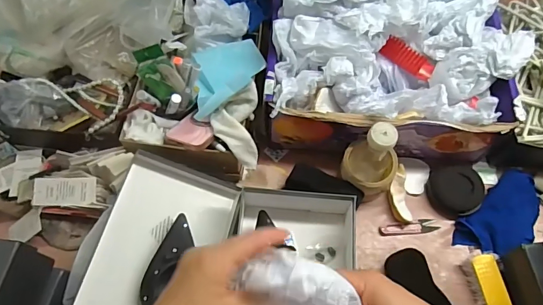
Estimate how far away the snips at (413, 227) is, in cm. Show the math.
Endpoints: (378, 231), (440, 225)
Physical span ≈ 10.6 cm
Span in the image = sqrt((440 - 378)^2 + (231 - 225)^2) = 62 px
Focal length ≈ 400 px
Distance = focal length * physical span / span in the image = 400 * 10.6 / 62 = 68.4 cm
